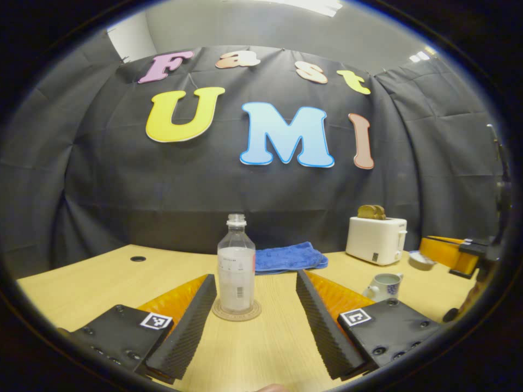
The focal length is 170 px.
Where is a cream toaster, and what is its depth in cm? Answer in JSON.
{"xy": [376, 236], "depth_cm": 47.0}
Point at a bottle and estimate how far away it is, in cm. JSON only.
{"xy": [236, 245], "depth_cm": 27.4}
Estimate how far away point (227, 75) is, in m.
0.67
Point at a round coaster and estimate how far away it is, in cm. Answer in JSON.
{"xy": [229, 316], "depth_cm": 26.2}
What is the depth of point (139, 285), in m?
0.33
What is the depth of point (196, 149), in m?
0.64
